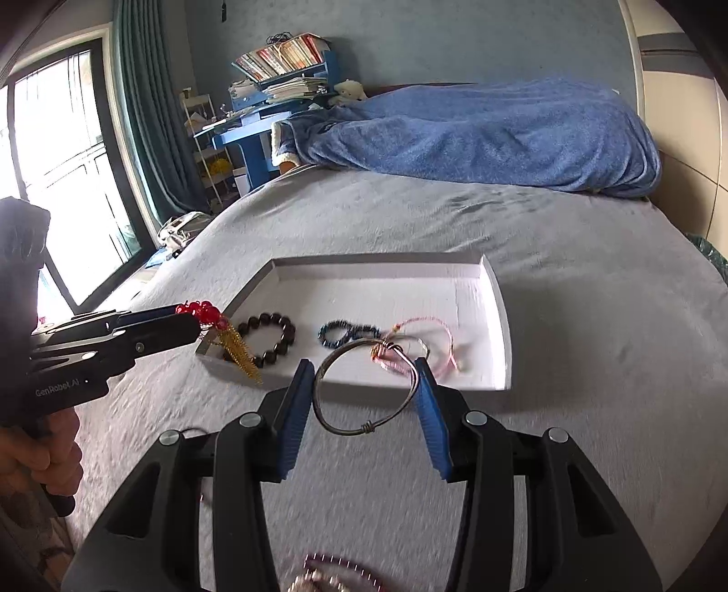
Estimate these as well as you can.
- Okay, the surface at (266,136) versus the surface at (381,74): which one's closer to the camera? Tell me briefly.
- the surface at (381,74)
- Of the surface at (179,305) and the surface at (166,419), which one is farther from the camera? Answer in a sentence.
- The surface at (166,419) is more distant.
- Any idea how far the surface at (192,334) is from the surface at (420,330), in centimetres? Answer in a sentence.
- My estimate is 21.2 centimetres.
